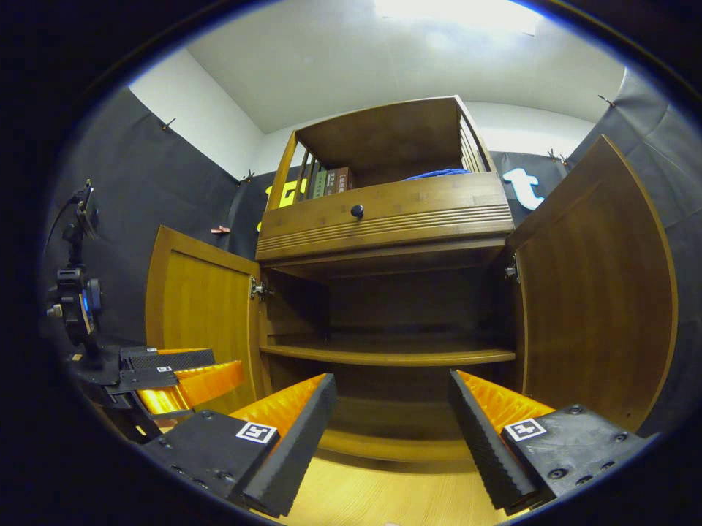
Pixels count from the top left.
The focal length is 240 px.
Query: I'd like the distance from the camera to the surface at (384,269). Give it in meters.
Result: It's roughly 0.593 meters from the lens.
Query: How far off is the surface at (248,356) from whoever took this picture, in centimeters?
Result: Roughly 46.4 centimeters.
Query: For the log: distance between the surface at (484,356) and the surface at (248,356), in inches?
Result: Roughly 19.0 inches in a straight line.
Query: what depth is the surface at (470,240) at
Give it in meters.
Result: I'd estimate 0.368 meters.
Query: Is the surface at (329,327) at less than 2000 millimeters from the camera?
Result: yes
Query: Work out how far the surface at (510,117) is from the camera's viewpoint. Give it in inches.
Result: Its depth is about 52.6 inches.
